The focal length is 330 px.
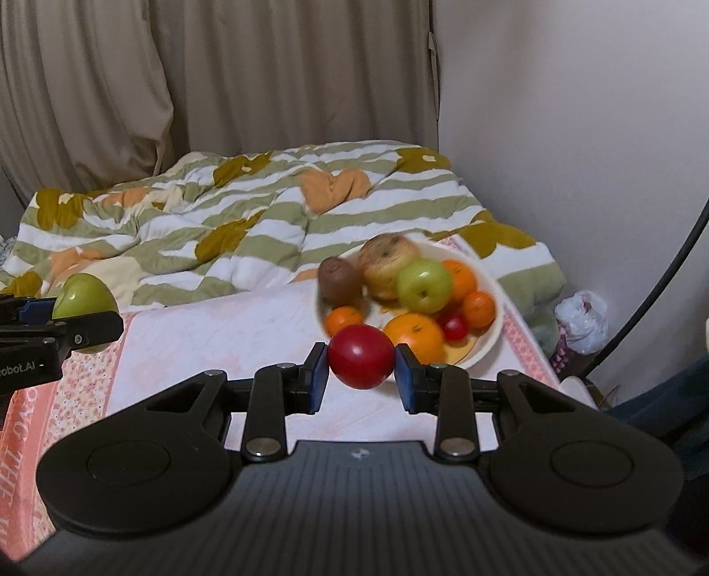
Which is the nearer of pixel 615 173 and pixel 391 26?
pixel 615 173

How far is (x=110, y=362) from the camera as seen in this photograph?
309 millimetres

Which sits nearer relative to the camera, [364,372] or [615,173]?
[364,372]

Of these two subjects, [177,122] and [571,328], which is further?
[177,122]

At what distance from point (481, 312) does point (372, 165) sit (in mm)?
816

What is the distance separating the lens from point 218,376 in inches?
3.57

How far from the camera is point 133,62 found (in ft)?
2.762

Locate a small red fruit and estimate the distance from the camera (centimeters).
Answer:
(361, 356), 12.7 centimeters

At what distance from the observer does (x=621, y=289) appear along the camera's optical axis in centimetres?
57.4

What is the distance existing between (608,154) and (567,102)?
0.171 meters

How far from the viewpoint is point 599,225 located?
0.611 meters

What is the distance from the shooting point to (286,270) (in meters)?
0.694

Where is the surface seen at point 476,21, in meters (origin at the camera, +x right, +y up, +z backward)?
(0.388, 0.819, -0.800)

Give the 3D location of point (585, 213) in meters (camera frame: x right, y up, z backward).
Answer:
(0.546, 0.140, -0.651)

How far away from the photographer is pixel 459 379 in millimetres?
87

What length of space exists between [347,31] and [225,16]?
1.649ft

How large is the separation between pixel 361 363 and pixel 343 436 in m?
0.168

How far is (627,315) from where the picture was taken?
1.830ft
